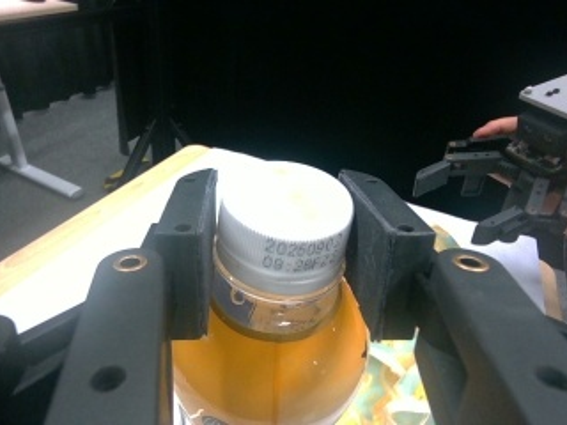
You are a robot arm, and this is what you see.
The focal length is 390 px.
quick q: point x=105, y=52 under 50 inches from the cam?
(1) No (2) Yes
(1) No
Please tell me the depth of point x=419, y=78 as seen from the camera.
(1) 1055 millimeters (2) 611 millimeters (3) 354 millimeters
(1) 1055 millimeters
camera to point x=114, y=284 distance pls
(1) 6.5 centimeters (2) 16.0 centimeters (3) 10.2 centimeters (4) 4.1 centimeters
(1) 6.5 centimeters
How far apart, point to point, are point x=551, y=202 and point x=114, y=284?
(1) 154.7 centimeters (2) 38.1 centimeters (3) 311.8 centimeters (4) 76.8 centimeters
(2) 38.1 centimeters
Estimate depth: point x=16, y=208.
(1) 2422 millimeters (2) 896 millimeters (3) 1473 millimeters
(3) 1473 millimeters
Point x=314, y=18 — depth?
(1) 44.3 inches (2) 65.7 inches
(1) 44.3 inches
